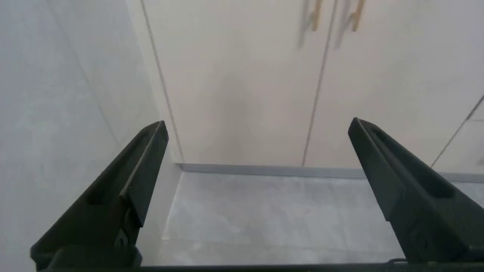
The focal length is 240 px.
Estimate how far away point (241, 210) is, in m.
0.84
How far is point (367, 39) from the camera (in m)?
0.54
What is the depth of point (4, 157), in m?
0.29
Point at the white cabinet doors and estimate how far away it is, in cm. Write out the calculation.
Position in the image: (242, 75)
Edges: (165, 83), (318, 83)
Span in the image = 318 - 165 = 153 px
True span ≈ 39.9 cm
Distance = focal length * true span / span in the image = 240 * 39.9 / 153 = 62.6 cm
